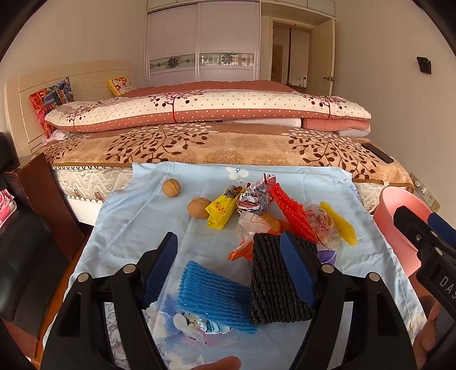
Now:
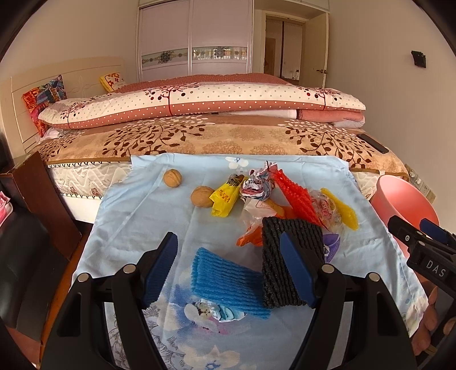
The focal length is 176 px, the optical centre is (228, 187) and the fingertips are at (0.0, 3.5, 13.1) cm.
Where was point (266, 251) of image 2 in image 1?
[256, 268]
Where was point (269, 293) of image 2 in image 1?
[255, 310]
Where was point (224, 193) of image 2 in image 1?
[220, 206]
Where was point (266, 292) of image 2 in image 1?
[253, 309]
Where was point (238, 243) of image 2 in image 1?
[229, 257]
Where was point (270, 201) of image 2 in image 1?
[266, 215]
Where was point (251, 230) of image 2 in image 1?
[243, 245]
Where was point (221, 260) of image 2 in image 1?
[210, 274]
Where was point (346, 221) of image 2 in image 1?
[345, 236]
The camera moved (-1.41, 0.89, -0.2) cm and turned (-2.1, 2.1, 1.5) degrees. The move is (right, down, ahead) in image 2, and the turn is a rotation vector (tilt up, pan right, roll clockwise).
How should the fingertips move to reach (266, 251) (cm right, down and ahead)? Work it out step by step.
Match in image 1: (256, 268)
Lens distortion: small
With the camera's turn undone = (256, 268) rotated by (2.1, -2.1, -1.5) degrees = (251, 259)
Shift in x = 251 - 266 = -15 px
Pixels from centre = 251 - 228 = 23 px
Depth = (focal length * move right - pixels from centre * move ahead) / shift = (176 * (-1.41) - 23 * (-0.2)) / (-15) = (-248.16 - (-4.6)) / (-15) = -243.56 / (-15) = 16.2 cm
Right of the camera ≈ 3.8 cm
Down from the camera ≈ 6.3 cm
Offset = (right, down, depth) - fingertips = (3.8, 6.3, 16.2) - (0.0, 3.5, 13.1) = (3.8, 2.8, 3.1) cm
Would the fingertips close on that exact spot? no
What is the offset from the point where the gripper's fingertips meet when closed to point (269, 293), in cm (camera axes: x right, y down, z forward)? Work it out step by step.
Match in image 1: (255, 310)
Lens distortion: large, but it mostly cancels out here
With the camera's turn undone = (255, 310) rotated by (2.1, -2.1, -1.5) degrees = (251, 299)
Shift in x = 251 - 269 = -18 px
Pixels from centre = 251 - 228 = 23 px
Depth = (focal length * move right - pixels from centre * move ahead) / shift = (176 * (-1.41) - 23 * (-0.2)) / (-18) = (-248.16 - (-4.6)) / (-18) = -243.56 / (-18) = 13.5 cm
Right of the camera ≈ 3.7 cm
Down from the camera ≈ 9.6 cm
Offset = (right, down, depth) - fingertips = (3.7, 9.6, 13.5) - (0.0, 3.5, 13.1) = (3.7, 6.1, 0.4) cm
Would the fingertips close on that exact spot? no
